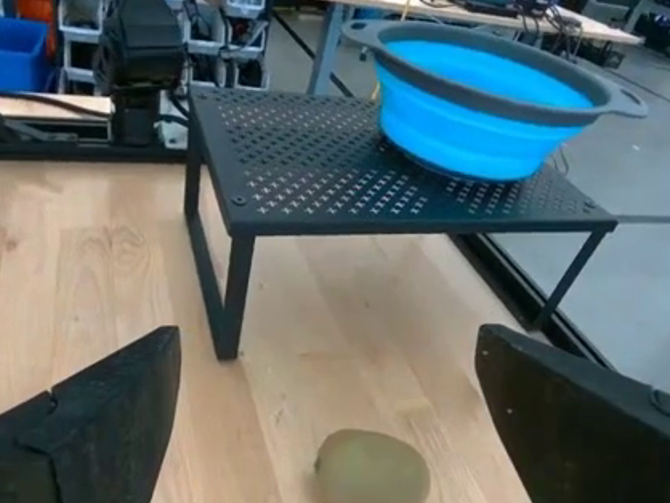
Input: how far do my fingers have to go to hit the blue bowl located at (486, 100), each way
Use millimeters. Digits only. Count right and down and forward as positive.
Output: (129, -33, 264)
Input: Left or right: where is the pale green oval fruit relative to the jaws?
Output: right
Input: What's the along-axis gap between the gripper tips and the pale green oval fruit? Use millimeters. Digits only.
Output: 148
